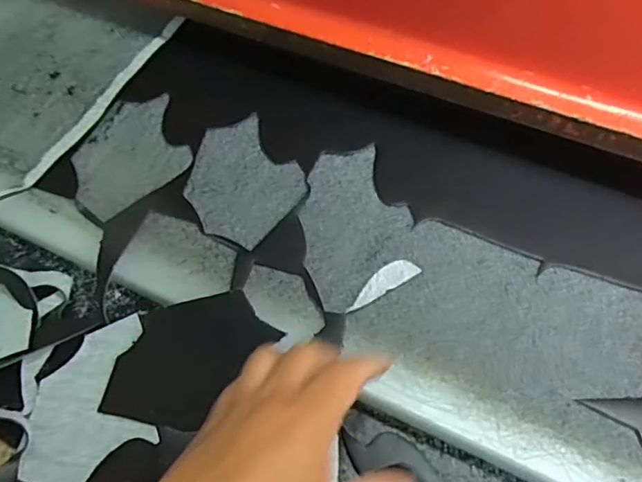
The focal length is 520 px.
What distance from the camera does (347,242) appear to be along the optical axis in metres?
0.42

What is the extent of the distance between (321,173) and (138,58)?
23.4cm

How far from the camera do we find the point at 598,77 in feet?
1.28

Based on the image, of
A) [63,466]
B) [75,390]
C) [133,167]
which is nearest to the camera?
[63,466]

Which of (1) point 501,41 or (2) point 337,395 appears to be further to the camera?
(1) point 501,41

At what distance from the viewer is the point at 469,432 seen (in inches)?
13.62

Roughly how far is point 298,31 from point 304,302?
24.0 cm

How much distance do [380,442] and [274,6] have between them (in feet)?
1.23

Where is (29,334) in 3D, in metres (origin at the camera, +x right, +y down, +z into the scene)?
(-0.229, 0.073, 0.412)

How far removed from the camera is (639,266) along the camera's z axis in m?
0.44

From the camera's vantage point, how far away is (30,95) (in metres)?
0.51

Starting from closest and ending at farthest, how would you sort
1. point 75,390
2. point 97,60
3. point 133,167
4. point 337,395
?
point 337,395, point 75,390, point 133,167, point 97,60

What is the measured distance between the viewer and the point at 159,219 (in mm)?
439

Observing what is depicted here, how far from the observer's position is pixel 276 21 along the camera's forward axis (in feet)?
1.51

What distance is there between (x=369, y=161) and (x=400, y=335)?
0.533 ft

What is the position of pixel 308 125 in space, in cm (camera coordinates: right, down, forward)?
(-1.1, -10.9, 48.5)

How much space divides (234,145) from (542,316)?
30.0cm

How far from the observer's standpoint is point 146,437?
0.38 meters

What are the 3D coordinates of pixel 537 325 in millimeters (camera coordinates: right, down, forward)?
(162, 63, 382)

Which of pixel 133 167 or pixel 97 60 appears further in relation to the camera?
pixel 97 60

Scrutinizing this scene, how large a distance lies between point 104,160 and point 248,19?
0.18m

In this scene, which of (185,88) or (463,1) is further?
(185,88)

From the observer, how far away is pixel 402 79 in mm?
436
